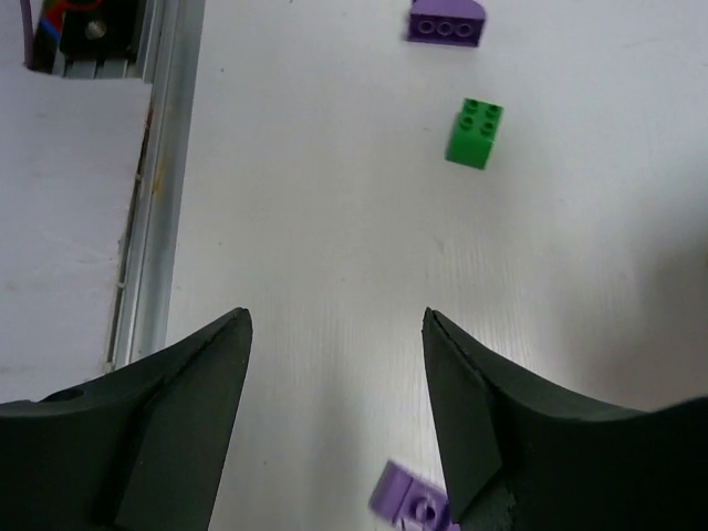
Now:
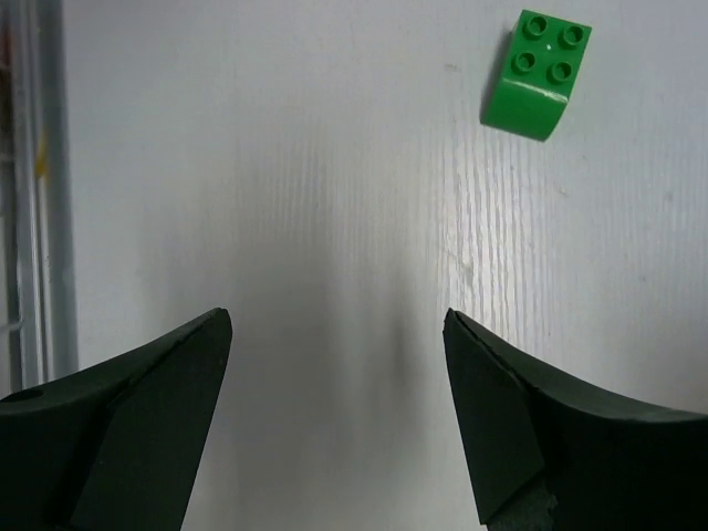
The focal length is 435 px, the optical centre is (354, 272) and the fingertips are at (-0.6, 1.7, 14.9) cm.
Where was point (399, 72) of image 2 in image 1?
[395, 131]
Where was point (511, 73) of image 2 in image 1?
[460, 128]
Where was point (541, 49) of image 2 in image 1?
[476, 116]
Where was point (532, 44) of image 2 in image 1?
[471, 113]
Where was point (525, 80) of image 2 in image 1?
[468, 132]
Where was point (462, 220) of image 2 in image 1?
[436, 215]
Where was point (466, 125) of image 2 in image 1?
[436, 161]
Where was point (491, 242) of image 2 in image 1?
[454, 227]
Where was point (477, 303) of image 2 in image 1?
[447, 264]
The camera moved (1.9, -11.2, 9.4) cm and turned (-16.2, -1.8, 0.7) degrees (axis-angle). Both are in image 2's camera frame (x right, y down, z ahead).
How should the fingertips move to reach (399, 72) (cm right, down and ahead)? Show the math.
In image 1: (395, 131)
Lens distortion: small
With the camera's turn undone = (395, 131) rotated by (16.2, 1.8, -0.7) degrees = (413, -25)
Disparity in y = -25 − 72 = -97 px
Pixels from centre = -25 − 272 = -297 px
Depth = (focal length × move down − pixels from centre × move ahead) ÷ disparity = (435 × (-11.2) − (-297) × 9.4) ÷ (-97) = (-4872 − (-2791.8)) ÷ (-97) = -2080.2 ÷ (-97) = 21.4 cm
Right of the camera = (x − centre x) × depth ÷ focal length = (399 − 354) × 21.4 ÷ 435 = 2.2 cm
Down from the camera = (y − centre y) × depth ÷ focal length = (72 − 272) × 21.4 ÷ 435 = -9.8 cm
From the fingertips = (right, down, depth) − fingertips = (2.2, -9.8, 21.4) − (-0.6, 1.7, 14.9) = (2.8, -11.5, 6.5) cm
Would closing now pinch that exact spot? no
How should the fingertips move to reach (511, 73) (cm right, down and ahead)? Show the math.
In image 1: (460, 128)
Lens distortion: small
With the camera's turn undone = (460, 128) rotated by (16.2, 1.8, -0.7) degrees = (489, -31)
Disparity in y = -31 − 73 = -104 px
Pixels from centre = -31 − 272 = -303 px
Depth = (focal length × move down − pixels from centre × move ahead) ÷ disparity = (435 × (-11.2) − (-303) × 9.4) ÷ (-104) = (-4872 − (-2848.2)) ÷ (-104) = -2023.8 ÷ (-104) = 19.5 cm
Right of the camera ≈ 7.1 cm
Down from the camera ≈ -9.0 cm
From the fingertips = (right, down, depth) − fingertips = (7.1, -9.0, 19.5) − (-0.6, 1.7, 14.9) = (7.7, -10.7, 4.6) cm
Would closing now pinch that exact spot? no
